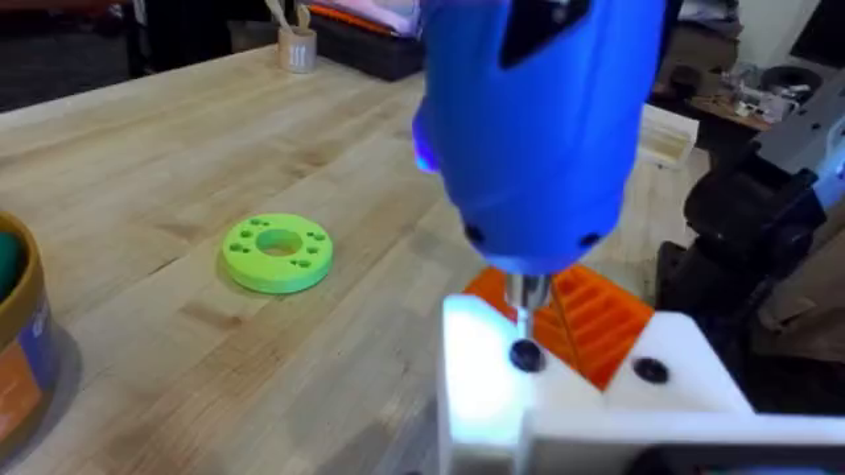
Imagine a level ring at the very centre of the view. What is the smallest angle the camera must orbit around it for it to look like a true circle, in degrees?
54
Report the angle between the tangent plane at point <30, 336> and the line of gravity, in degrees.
6
